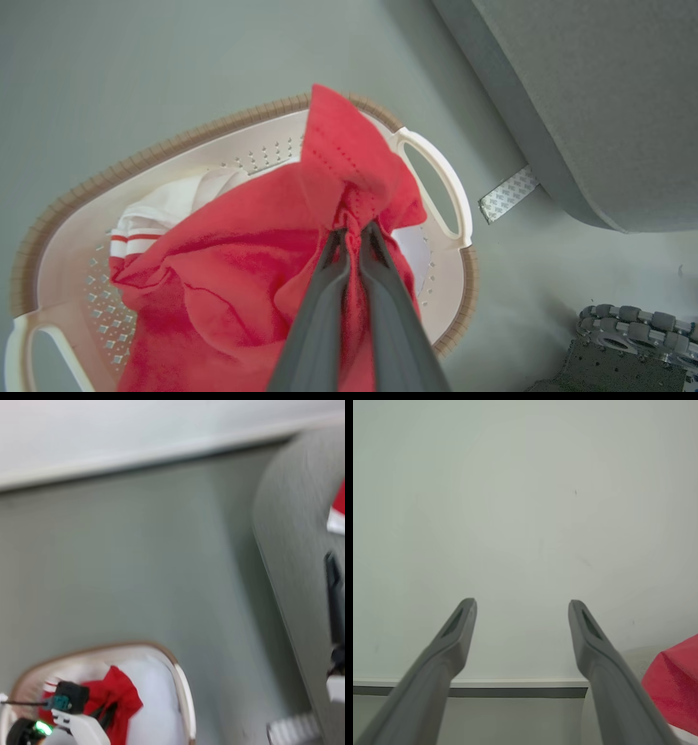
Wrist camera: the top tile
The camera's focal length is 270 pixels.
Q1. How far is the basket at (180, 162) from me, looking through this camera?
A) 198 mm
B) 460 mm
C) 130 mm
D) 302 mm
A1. A

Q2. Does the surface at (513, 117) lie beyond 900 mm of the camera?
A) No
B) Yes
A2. A

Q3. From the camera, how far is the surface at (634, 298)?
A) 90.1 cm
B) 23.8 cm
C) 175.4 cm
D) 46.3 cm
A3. D

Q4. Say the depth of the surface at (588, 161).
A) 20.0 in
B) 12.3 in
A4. B

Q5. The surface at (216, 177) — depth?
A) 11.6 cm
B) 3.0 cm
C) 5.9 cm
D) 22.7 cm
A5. D

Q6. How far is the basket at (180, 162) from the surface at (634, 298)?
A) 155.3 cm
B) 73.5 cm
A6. B

